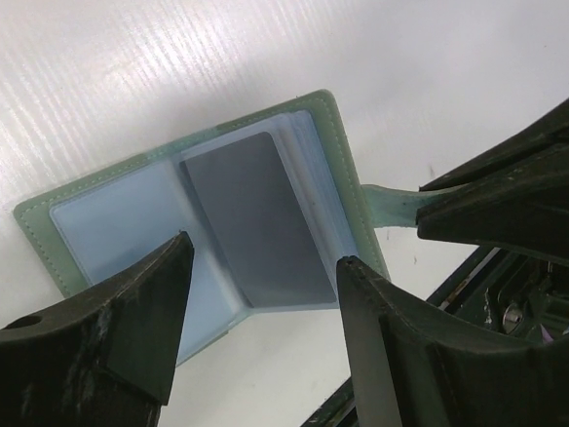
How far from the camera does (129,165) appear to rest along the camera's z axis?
0.577 ft

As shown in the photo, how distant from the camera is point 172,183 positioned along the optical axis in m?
0.185

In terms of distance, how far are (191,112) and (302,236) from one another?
0.275ft

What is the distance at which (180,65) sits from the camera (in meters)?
0.185

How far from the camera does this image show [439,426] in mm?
61

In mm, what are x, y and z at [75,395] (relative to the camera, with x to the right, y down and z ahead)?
(-36, 32, 65)

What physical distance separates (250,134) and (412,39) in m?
0.173

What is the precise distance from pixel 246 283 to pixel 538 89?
33.4 centimetres

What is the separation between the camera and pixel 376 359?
90 mm

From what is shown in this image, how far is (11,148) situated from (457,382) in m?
0.176

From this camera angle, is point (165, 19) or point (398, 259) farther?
point (398, 259)

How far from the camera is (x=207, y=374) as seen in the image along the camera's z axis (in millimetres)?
205

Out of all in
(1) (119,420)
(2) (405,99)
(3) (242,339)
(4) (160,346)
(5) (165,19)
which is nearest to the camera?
(1) (119,420)

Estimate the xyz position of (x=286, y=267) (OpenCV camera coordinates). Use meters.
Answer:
(0.001, 0.026, 0.181)

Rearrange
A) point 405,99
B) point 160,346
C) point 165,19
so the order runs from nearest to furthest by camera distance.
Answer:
point 160,346 → point 165,19 → point 405,99

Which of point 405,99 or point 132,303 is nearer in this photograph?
point 132,303

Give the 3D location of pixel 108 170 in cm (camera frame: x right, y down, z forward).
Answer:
(-8.0, -2.0, 17.1)

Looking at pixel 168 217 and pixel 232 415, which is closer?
pixel 168 217

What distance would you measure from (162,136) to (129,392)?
126 millimetres

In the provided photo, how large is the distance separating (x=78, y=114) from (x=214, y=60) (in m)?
0.071

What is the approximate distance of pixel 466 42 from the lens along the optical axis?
29.4cm

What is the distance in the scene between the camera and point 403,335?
2.88 inches

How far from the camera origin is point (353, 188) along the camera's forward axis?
6.11 inches
